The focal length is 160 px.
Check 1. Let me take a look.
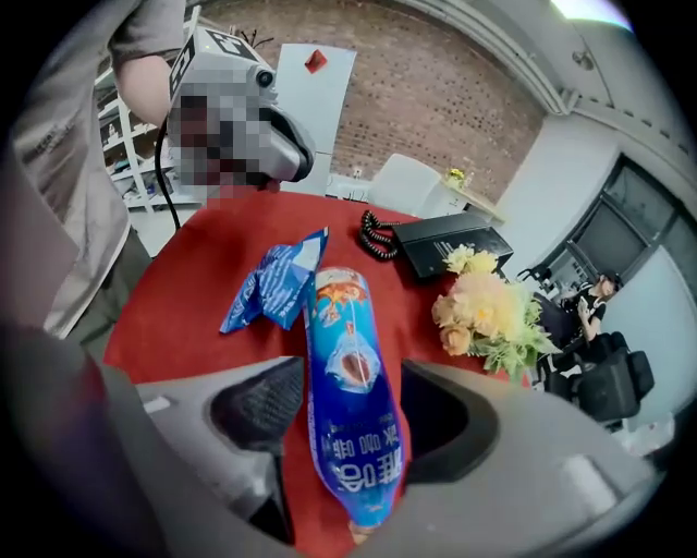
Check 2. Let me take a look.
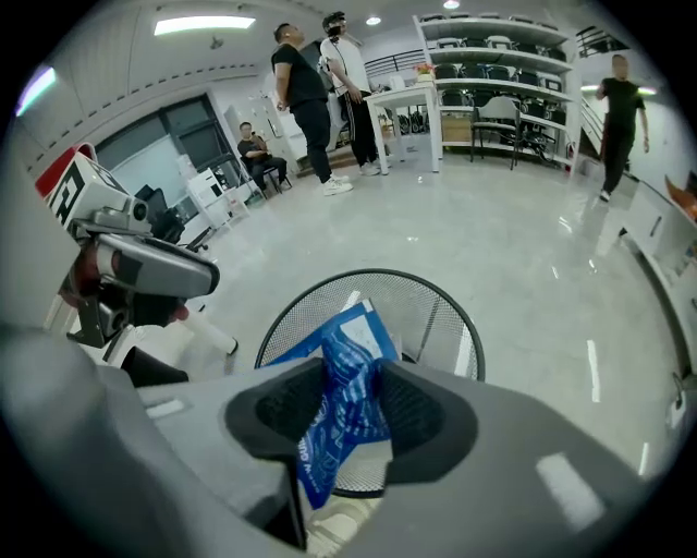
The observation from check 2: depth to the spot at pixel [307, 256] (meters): 0.763
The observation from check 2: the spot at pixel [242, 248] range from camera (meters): 1.125
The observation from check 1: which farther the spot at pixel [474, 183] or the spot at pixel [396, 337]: spot at pixel [474, 183]
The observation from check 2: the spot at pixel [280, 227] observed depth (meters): 1.184
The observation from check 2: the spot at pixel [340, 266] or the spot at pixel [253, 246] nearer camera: spot at pixel [340, 266]
